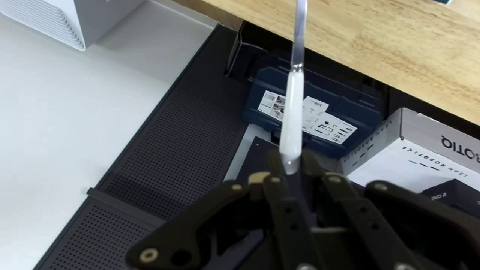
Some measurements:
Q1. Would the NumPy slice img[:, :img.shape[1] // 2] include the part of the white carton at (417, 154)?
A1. No.

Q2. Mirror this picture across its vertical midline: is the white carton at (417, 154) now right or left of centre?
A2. Left.

